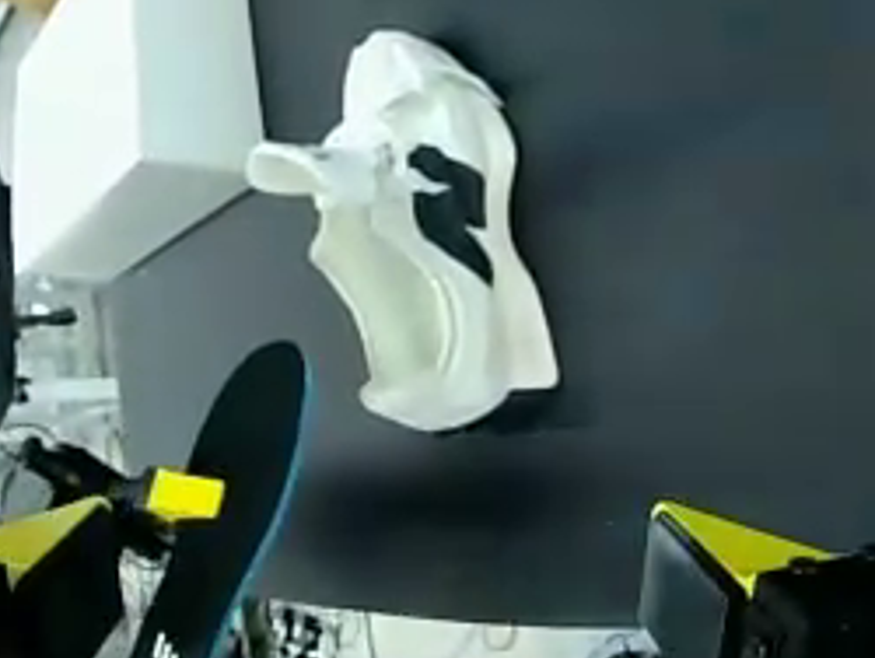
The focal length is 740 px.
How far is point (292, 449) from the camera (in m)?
0.37
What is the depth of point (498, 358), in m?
0.44
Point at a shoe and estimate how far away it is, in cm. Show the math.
Location: (407, 180)
Opposite edges: (327, 278), (508, 187)
Span in the image = √((508 - 327)² + (278 - 187)²) = 203 px
Real span ≈ 13.4 cm
Distance = focal length × real span / span in the image = 740 × 13.4 / 203 = 48.8 cm
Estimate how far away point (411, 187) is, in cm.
45.2
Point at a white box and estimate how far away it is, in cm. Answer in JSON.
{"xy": [138, 78], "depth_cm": 61.8}
